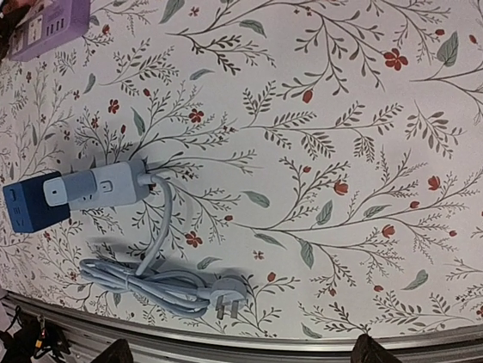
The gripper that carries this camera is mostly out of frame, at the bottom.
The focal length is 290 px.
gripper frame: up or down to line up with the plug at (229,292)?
down
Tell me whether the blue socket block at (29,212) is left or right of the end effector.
left
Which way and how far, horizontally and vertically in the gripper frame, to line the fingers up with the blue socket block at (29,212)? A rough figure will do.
left 23 cm, then down 3 cm
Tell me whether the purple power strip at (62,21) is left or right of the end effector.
left
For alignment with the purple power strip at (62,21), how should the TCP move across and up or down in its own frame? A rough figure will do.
left 21 cm, then up 18 cm
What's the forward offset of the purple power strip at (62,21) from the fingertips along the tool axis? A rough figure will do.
26 cm
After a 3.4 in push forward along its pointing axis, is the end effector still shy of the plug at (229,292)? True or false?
true
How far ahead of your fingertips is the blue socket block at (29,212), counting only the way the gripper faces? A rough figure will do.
17 cm
